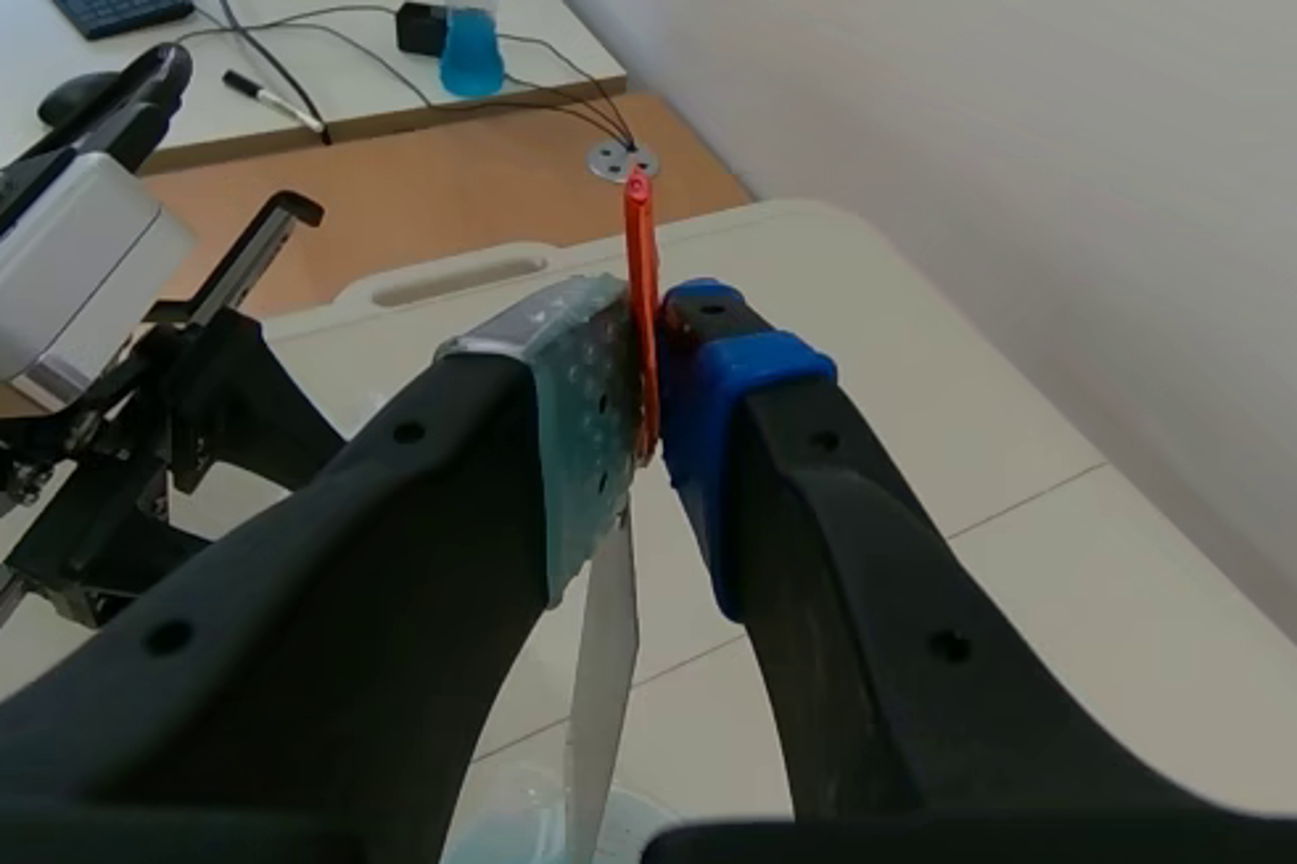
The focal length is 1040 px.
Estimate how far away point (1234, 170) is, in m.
0.641
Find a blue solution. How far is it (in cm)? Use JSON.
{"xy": [471, 64], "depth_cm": 112.1}
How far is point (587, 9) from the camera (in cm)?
129.4
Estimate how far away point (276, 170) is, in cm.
98.9
